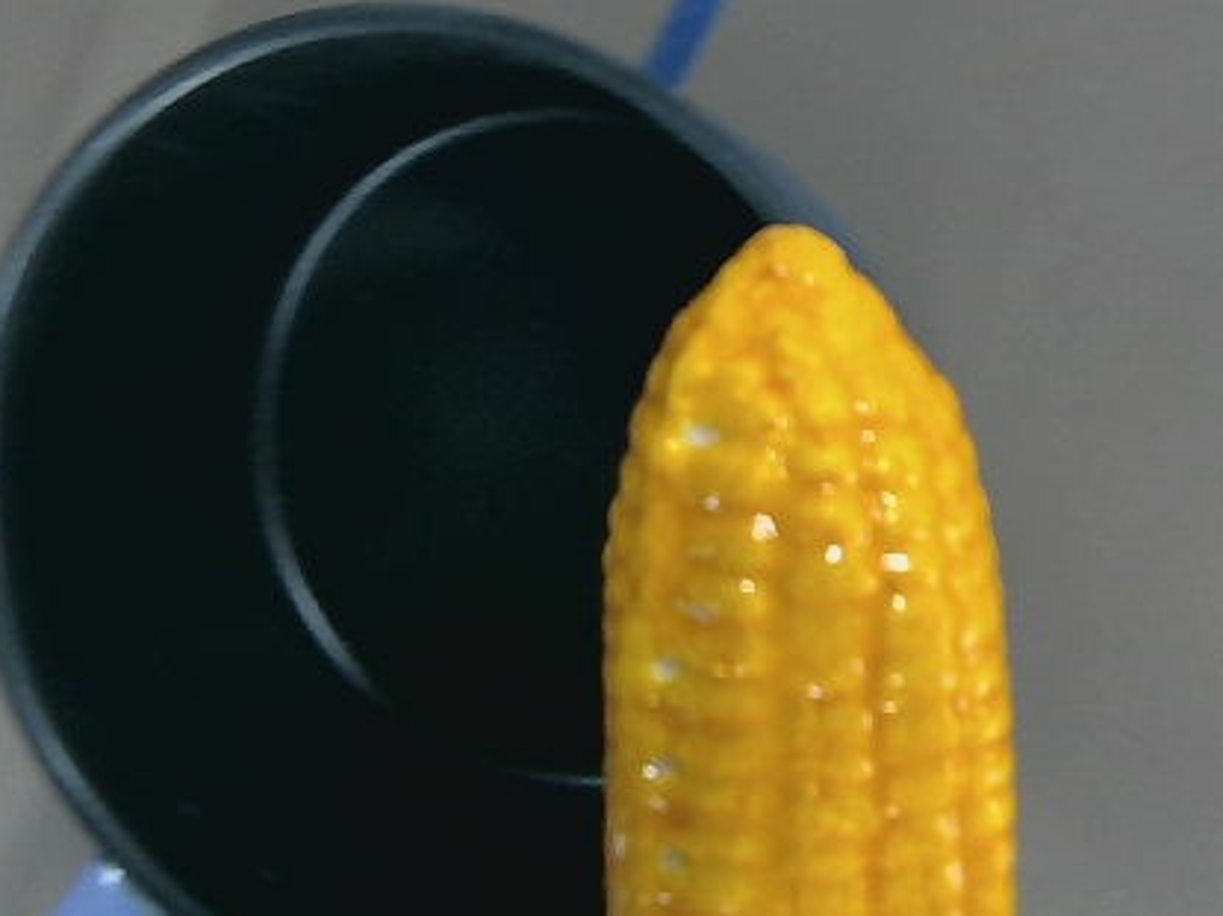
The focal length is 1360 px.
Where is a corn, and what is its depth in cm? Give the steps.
Location: (806, 631)
Edge pixels: (605, 605), (1003, 605)
Apparent span = 1003 - 605 = 398 px
Real span: about 4.0 cm
Distance from the camera = focal length * real span / apparent span = 1360 * 4.0 / 398 = 13.7 cm
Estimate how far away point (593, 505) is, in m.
0.308
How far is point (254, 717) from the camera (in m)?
0.291
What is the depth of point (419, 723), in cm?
31.8
